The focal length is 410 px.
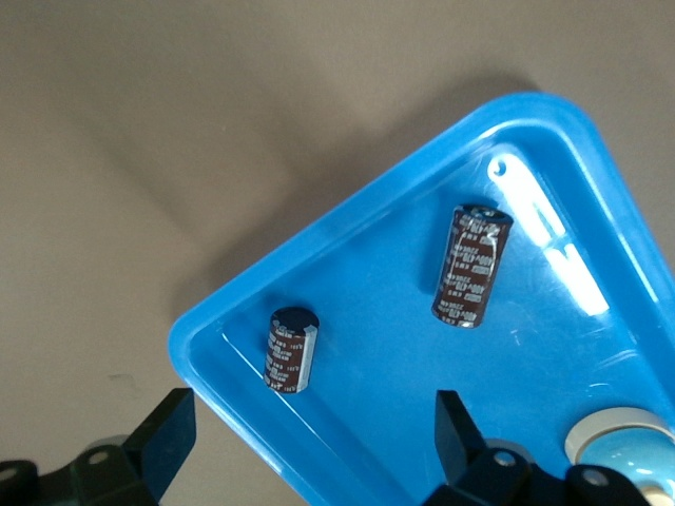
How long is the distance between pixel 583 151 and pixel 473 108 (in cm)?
5.6

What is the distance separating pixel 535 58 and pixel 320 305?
0.574 ft

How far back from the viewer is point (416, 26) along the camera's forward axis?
0.19 m

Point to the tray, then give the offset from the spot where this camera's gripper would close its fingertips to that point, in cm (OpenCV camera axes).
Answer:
[368,285], offset (2.7, -4.6, 8.3)

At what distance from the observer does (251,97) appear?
0.21 meters

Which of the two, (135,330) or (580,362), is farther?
(135,330)

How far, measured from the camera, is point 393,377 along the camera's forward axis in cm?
27.3

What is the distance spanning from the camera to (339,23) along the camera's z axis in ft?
0.64

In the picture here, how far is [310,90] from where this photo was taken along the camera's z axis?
0.684 feet

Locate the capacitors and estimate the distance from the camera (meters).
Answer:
[290, 349], 0.236 meters

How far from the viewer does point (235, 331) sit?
0.27 m

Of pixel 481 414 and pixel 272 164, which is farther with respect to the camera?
pixel 481 414

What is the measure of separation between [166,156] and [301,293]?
11.2 centimetres

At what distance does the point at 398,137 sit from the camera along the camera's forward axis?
21.3 centimetres

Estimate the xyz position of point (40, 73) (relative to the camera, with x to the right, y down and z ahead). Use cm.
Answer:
(-16.4, -10.1, 22.1)

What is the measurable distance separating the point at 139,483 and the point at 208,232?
17.7 centimetres

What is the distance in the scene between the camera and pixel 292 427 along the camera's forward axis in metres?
0.29

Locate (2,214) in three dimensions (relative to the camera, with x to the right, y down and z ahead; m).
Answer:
(-0.217, -0.028, 0.260)

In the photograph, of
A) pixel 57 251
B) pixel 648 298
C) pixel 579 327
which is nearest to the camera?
pixel 648 298
